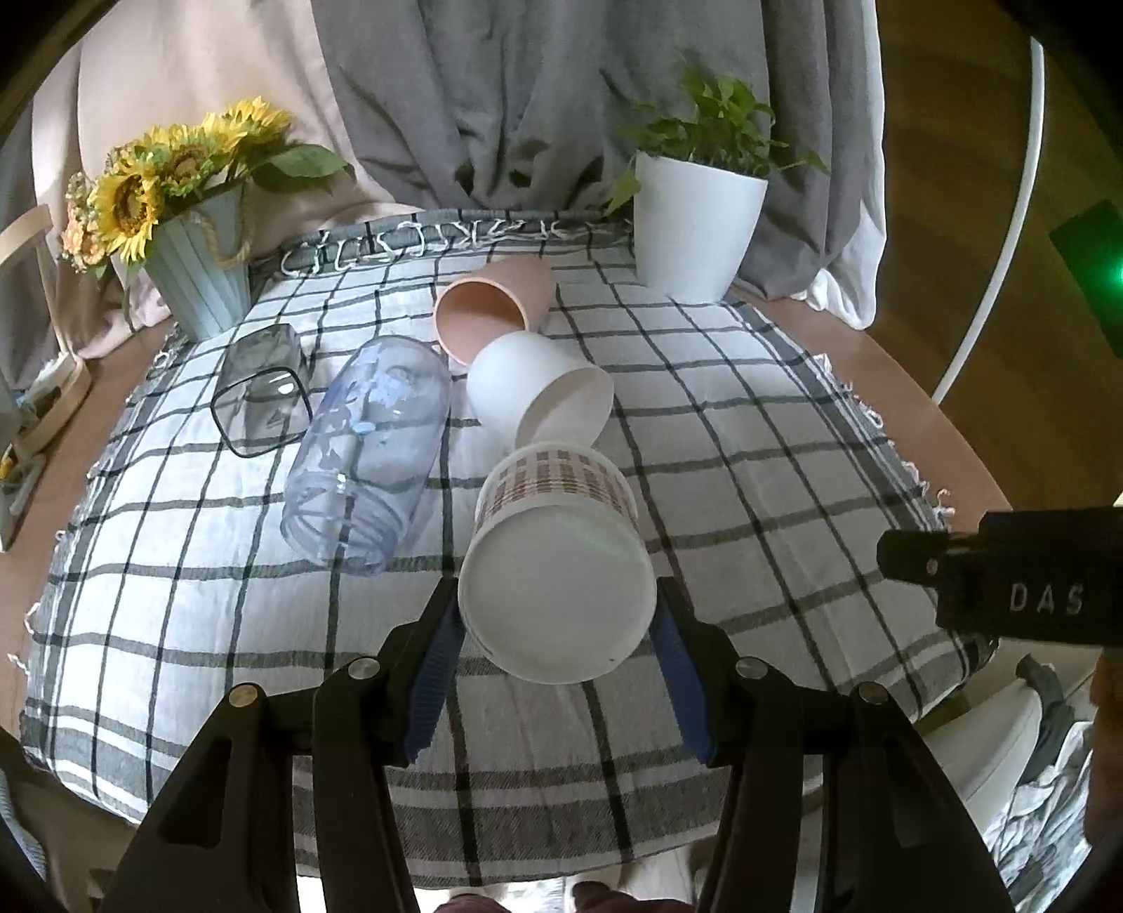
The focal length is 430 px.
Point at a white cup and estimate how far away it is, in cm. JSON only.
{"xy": [532, 388], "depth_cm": 20.6}
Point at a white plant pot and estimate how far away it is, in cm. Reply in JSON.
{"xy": [695, 213], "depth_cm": 34.1}
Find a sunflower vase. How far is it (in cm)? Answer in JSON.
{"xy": [220, 286], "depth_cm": 33.3}
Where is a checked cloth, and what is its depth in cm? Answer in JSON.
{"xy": [766, 483], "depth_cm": 25.3}
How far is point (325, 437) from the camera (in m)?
0.172
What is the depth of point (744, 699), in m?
0.066
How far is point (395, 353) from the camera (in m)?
0.211
